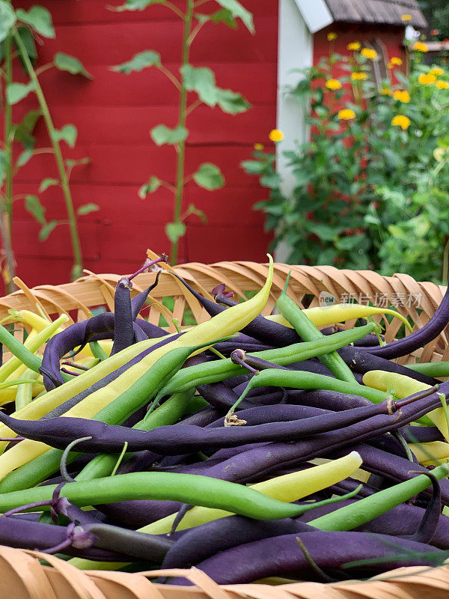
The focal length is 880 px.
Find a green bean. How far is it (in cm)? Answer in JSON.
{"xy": [269, 355], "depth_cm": 39.9}
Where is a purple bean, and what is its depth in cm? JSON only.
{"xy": [320, 553], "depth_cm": 33.2}
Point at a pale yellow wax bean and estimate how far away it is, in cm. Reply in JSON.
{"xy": [270, 487], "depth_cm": 34.8}
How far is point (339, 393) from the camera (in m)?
0.38
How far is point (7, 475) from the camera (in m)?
0.37
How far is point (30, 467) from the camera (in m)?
0.37
